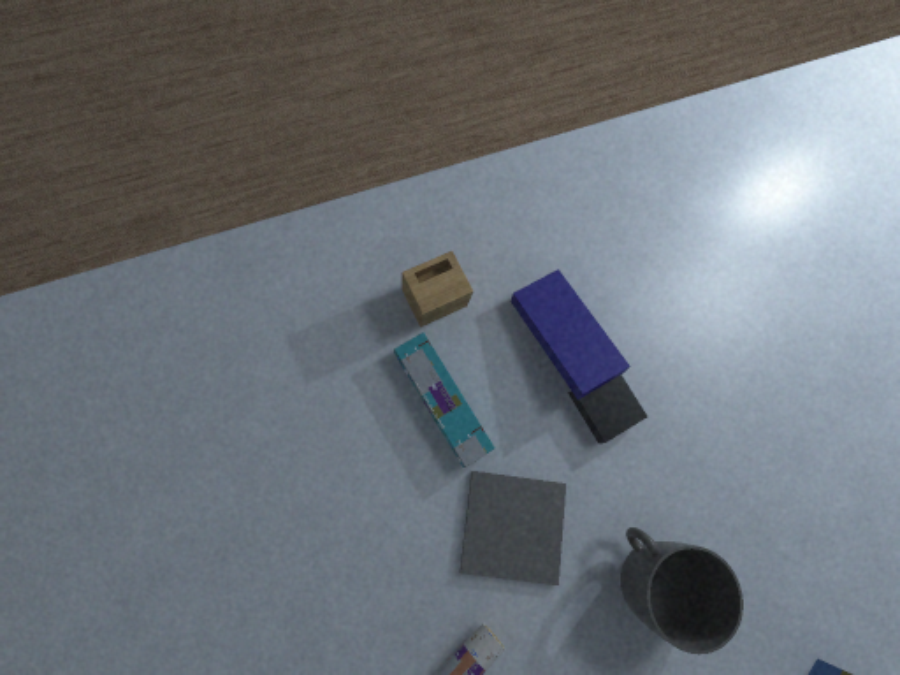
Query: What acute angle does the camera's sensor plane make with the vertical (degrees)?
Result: 75 deg
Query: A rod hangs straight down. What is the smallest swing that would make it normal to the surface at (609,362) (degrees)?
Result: 9 deg
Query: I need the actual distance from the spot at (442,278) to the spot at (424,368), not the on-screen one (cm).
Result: 10 centimeters
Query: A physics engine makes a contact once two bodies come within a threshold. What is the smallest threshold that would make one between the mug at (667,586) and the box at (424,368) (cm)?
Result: 16 centimeters
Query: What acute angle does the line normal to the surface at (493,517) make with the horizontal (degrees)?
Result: 90 deg
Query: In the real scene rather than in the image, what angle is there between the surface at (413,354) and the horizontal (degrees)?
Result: 0 deg
